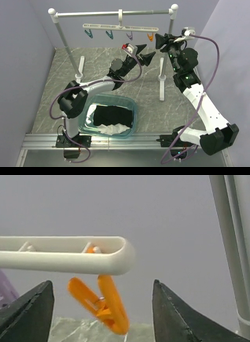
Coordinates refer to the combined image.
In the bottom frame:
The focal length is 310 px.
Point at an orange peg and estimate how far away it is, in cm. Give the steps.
Pixel: (102, 301)
Opposite edges: (92, 313), (116, 289)
Apparent size = sqrt((116 - 92)^2 + (313 - 289)^2) = 34 px
Real size ≈ 2.5 cm
Depth = focal length * real size / apparent size = 310 * 2.5 / 34 = 22.8 cm
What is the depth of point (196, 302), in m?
0.64
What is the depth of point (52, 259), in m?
0.20
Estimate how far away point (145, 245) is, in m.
0.60
